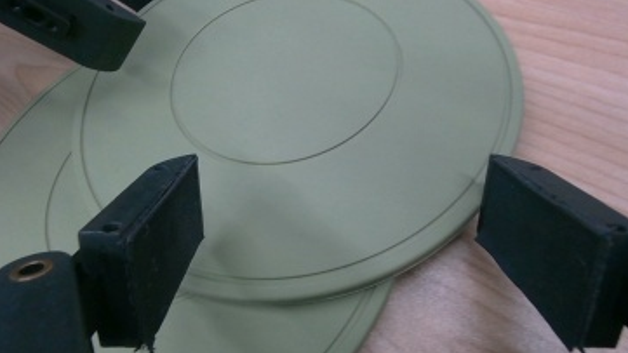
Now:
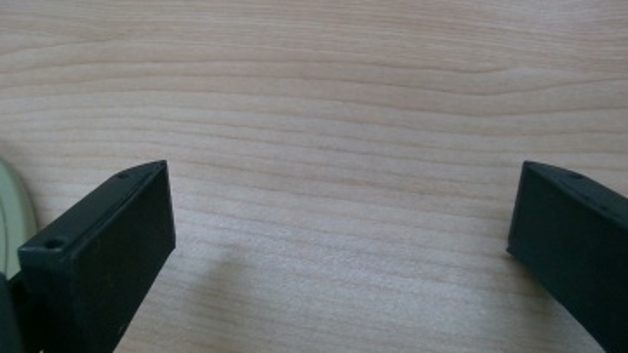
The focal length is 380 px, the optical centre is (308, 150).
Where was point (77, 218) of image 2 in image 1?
on the gripper
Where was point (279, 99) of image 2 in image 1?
out of view
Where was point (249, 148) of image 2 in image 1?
[625, 130]
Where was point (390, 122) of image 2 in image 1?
out of view
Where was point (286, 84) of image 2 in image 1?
out of view
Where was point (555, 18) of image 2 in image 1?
out of view
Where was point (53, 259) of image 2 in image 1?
on the gripper
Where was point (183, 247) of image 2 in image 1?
hidden
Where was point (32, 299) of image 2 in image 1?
on the gripper
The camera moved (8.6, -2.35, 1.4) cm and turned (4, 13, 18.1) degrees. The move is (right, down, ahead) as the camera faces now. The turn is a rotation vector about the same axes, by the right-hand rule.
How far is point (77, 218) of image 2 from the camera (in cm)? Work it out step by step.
Match in image 1: it moves with the camera, so can't triangulate
Depth ≈ 6.0 cm
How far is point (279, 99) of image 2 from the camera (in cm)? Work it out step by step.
Match in image 1: out of view, so can't triangulate
Depth ≈ 13.5 cm
